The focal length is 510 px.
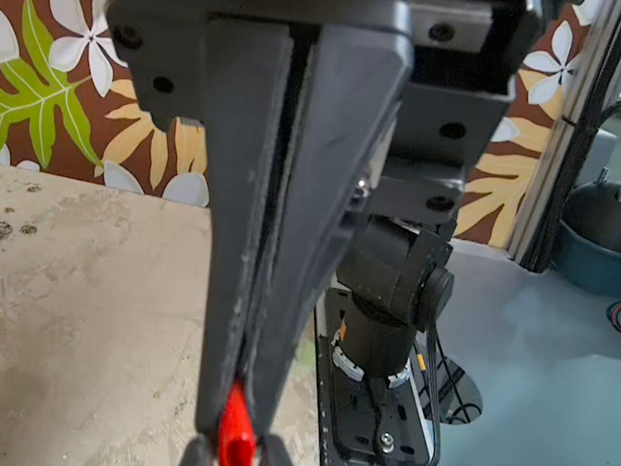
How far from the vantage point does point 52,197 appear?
61.9 cm

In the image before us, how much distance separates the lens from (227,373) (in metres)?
0.098

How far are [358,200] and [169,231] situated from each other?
53.5 centimetres

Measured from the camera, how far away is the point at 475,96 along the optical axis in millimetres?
136

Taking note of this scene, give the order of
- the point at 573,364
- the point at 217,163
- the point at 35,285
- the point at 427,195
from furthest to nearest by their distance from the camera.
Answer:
1. the point at 573,364
2. the point at 35,285
3. the point at 427,195
4. the point at 217,163

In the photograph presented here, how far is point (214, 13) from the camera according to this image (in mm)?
112

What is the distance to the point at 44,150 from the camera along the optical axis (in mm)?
734

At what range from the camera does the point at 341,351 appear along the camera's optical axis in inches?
19.08

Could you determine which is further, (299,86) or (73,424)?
(73,424)

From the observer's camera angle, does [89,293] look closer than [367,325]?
No

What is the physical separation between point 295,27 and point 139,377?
375 mm

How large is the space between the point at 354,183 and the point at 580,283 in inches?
27.76

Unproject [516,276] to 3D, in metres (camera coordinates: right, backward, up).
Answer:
(0.263, -0.732, -0.048)

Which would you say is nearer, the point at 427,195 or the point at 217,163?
the point at 217,163

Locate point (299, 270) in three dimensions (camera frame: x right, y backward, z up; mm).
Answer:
(-3, -102, -6)

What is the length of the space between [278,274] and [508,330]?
1.870 ft

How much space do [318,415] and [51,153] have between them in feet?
1.823

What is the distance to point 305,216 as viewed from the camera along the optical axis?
0.338 feet

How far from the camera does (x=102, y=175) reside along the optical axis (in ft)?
2.470

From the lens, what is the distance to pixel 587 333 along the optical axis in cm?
65.8

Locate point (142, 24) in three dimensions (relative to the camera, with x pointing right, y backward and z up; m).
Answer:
(-0.041, -0.116, 0.047)

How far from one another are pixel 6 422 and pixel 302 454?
0.218m

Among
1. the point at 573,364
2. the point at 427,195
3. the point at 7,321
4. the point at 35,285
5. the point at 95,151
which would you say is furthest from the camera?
the point at 95,151
